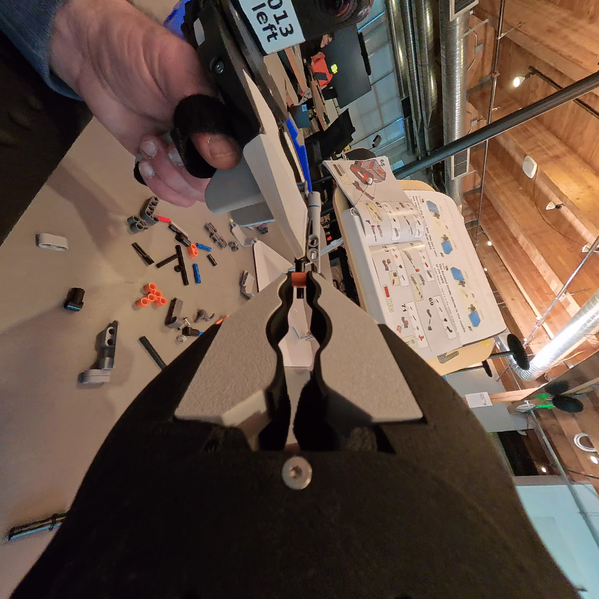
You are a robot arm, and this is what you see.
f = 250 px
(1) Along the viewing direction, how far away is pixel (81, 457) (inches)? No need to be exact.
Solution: It's roughly 6 in from the lens.
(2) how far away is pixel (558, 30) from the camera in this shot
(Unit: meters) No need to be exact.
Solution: I'd say 2.70 m.
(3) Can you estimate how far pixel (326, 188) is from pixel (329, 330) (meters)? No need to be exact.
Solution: Approximately 3.14 m.
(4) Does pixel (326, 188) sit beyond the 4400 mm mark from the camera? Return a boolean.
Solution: False
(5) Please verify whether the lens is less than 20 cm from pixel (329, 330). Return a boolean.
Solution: True
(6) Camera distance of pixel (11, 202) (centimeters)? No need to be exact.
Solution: Somewhere near 15 cm.
